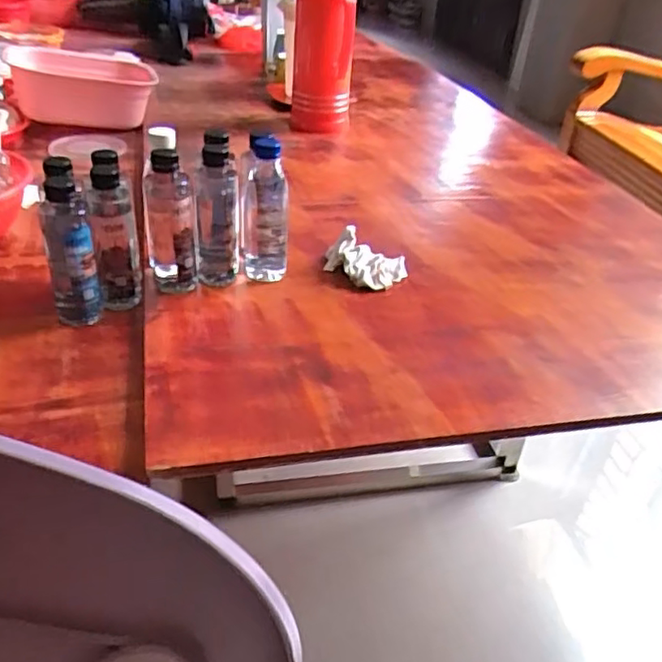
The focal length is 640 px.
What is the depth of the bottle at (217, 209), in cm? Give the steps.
Edge pixels: (217, 131), (217, 286)
Physical span ≈ 20.0 cm
Span in the image = 286 − 131 = 155 px
Depth = focal length × physical span ÷ span in the image = 640 × 20.0 ÷ 155 = 82.6 cm
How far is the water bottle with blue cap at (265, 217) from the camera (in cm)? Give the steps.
Edge pixels: (265, 135), (264, 282)
Physical span ≈ 19.5 cm
Span in the image = √((265 − 264)² + (282 − 135)²) = 147 px
Depth = focal length × physical span ÷ span in the image = 640 × 19.5 ÷ 147 = 84.9 cm
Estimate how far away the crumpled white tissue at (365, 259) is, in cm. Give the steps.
Edge pixels: (339, 236), (406, 278)
Physical span ≈ 11.0 cm
Span in the image = √((406 − 339)² + (278 − 236)²) = 79 px
Depth = focal length × physical span ÷ span in the image = 640 × 11.0 ÷ 79 = 89.1 cm
